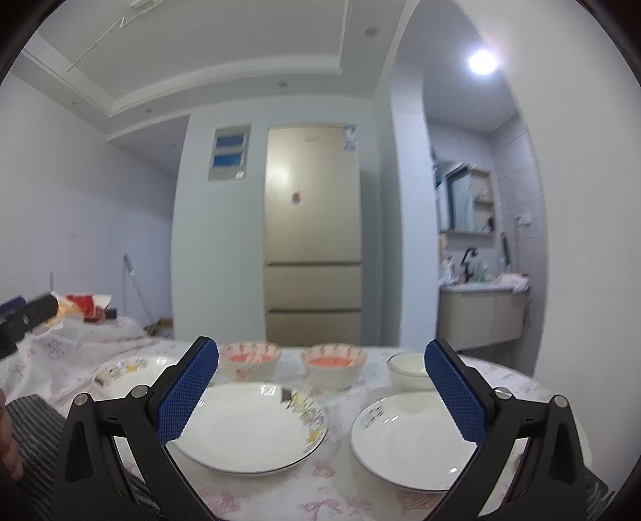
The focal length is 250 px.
Prompt: What's the camera's distance to the plates seen at (248, 427)? Use meters. Just the number.
Response: 0.27

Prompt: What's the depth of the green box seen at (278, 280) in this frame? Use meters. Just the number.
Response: not visible

Prompt: Need depth of pixel (250, 457) from the camera. Use meters. Just the number.
Response: 0.21

